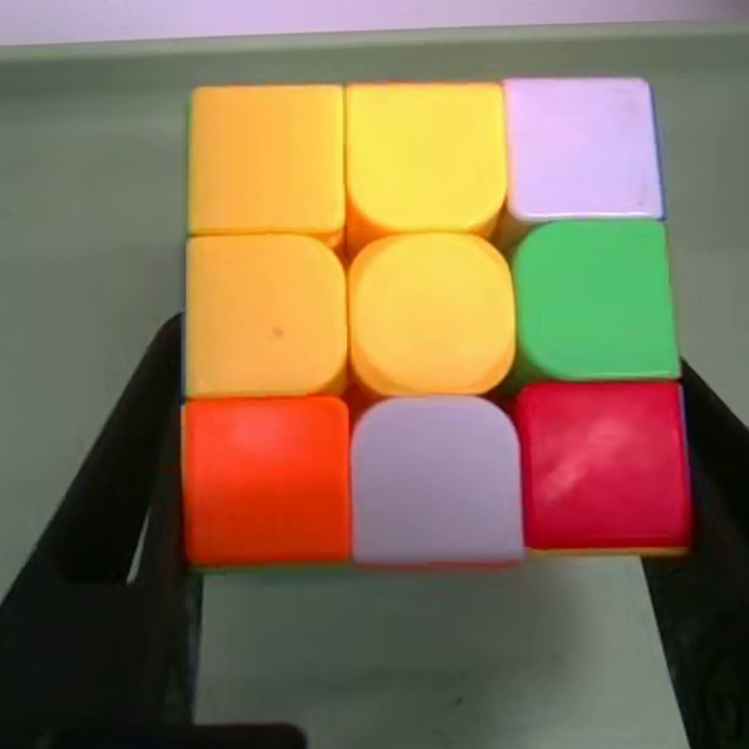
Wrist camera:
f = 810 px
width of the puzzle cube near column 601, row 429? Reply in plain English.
Width-wise, the puzzle cube near column 601, row 429 comes in at 1.9 centimeters.
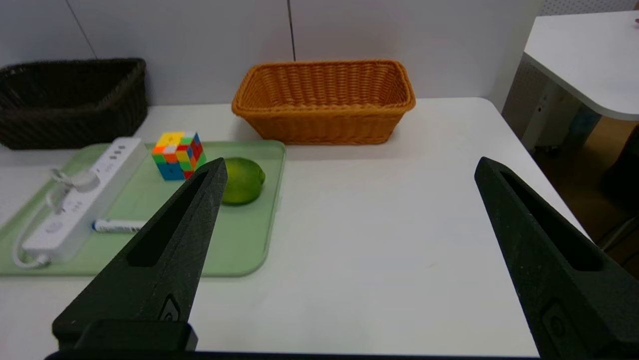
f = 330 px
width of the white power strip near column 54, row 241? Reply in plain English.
Width-wise, the white power strip near column 54, row 241 comes in at 5.5 centimeters.
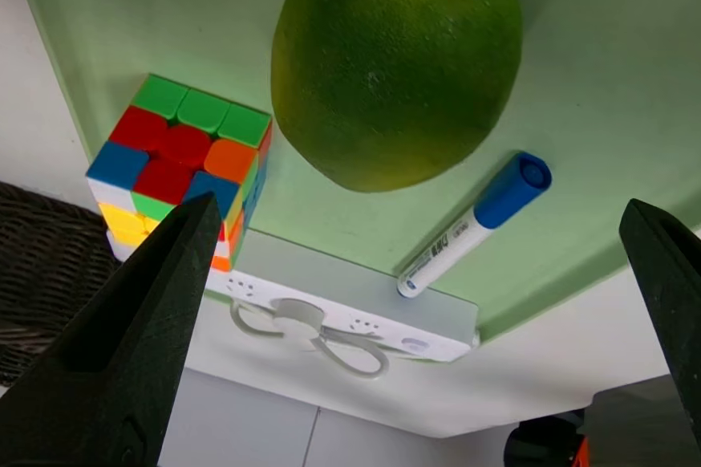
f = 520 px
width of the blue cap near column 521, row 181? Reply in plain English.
Width-wise, the blue cap near column 521, row 181 comes in at 1.7 centimeters.
